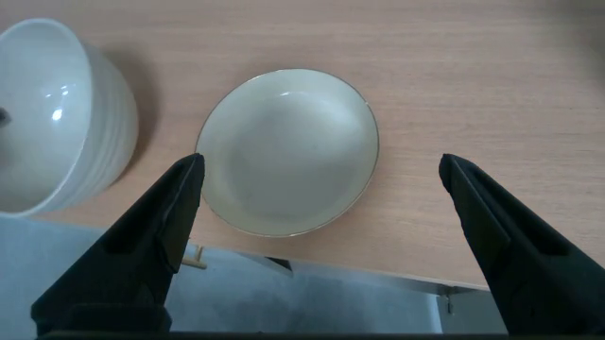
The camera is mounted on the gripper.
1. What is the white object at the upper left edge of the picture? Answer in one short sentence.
It is a white bowl, or a stack of them.
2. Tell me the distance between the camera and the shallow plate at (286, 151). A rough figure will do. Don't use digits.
twenty-eight centimetres
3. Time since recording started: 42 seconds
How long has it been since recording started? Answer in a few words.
42 seconds
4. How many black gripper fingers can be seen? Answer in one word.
Two
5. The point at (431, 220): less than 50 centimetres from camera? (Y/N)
Y
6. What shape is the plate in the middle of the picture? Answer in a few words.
Round and shallow
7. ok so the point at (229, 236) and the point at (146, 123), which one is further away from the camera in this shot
the point at (146, 123)
